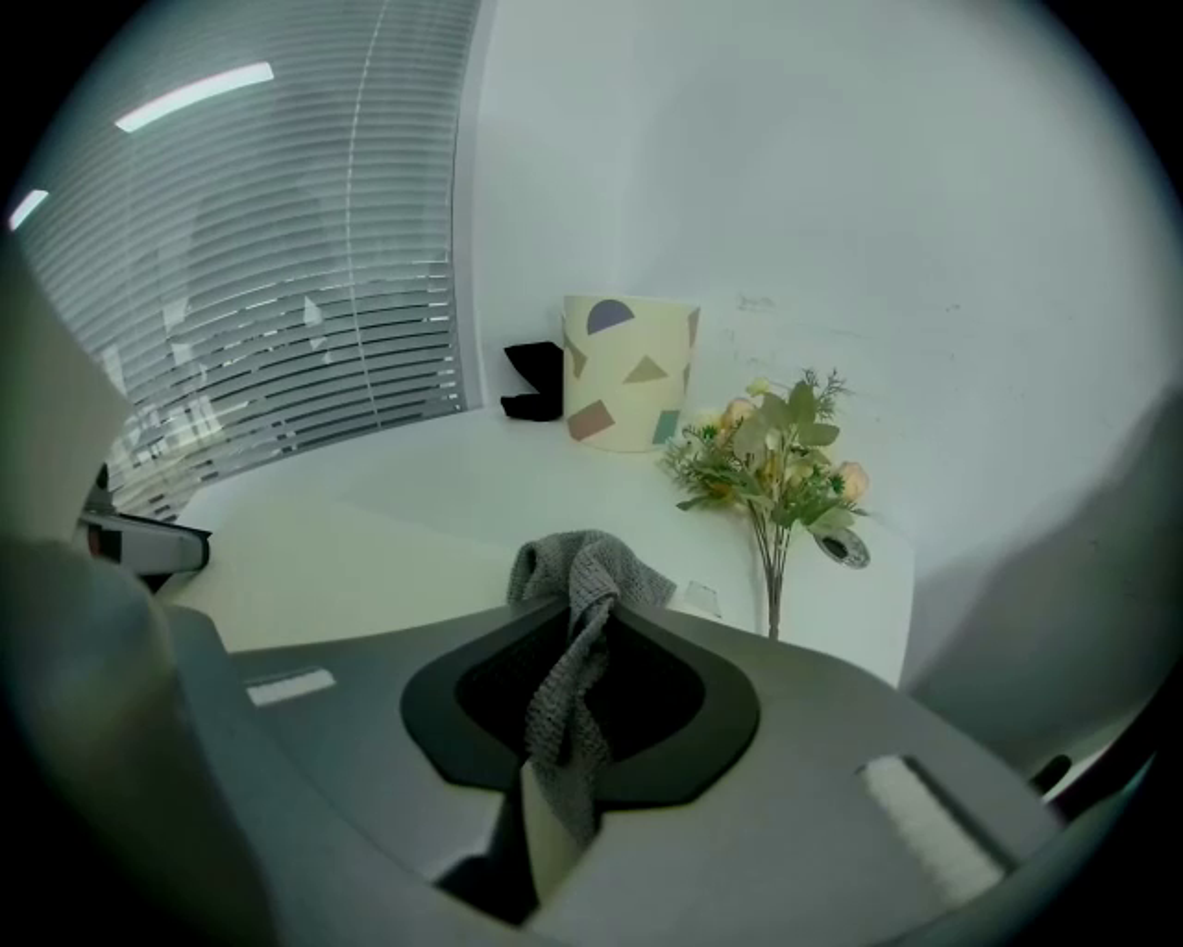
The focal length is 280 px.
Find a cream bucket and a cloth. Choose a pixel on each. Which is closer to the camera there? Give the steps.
Cream bucket: at (629, 368), depth ≈ 29.9 cm
Cloth: at (590, 563), depth ≈ 10.9 cm
Compare the depths: 10.9 < 29.9
Closer to the camera: cloth
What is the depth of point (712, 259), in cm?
32.7
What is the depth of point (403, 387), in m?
0.407
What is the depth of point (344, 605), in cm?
15.1
